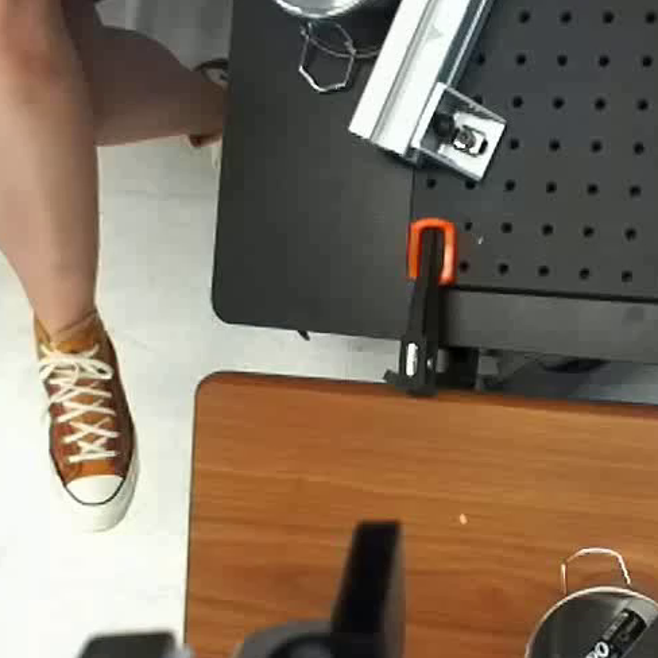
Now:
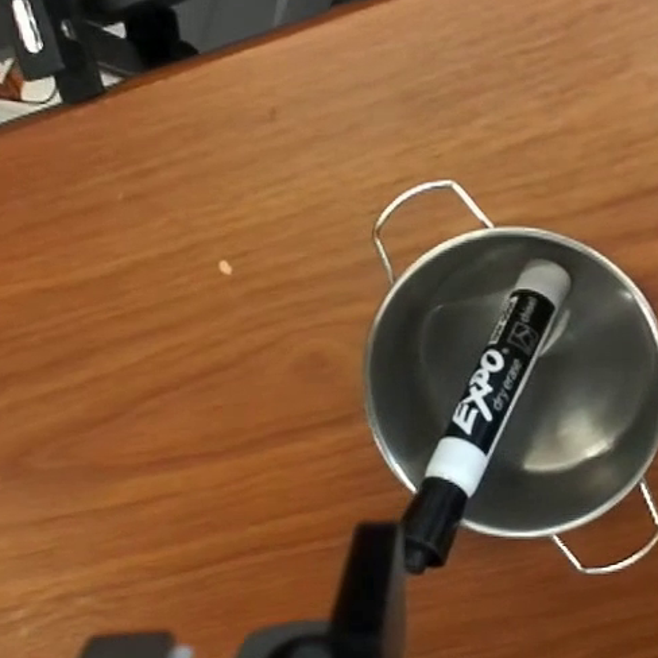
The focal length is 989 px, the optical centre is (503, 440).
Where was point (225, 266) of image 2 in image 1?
[463, 518]
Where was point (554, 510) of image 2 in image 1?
out of view
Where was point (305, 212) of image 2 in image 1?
[523, 508]
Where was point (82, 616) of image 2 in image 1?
out of view
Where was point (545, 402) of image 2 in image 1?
out of view
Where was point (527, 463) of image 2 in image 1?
out of view
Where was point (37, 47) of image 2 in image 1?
[411, 369]
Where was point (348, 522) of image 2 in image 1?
out of view
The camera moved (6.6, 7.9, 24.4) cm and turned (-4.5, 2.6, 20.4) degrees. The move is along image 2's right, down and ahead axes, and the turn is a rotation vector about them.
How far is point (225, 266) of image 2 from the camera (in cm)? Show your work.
In image 1: (463, 518)
Lens distortion: small
With the camera's turn undone = (463, 518) rotated by (4.5, -2.6, -20.4) degrees = (435, 459)
Shift in x = 435 − 225 = 210 px
Pixels from centre = 435 − 503 = -68 px
Depth = (focal length × move right − pixels from centre × move ahead) ÷ shift = (989 × 6.6 − (-68) × 24.4) ÷ 210 = (6527.4 − (-1659.2)) ÷ 210 = 8186.6 ÷ 210 = 39.0 cm
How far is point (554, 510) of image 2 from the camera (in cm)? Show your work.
In image 1: out of view, so can't triangulate
Estimated depth ≈ 33.5 cm
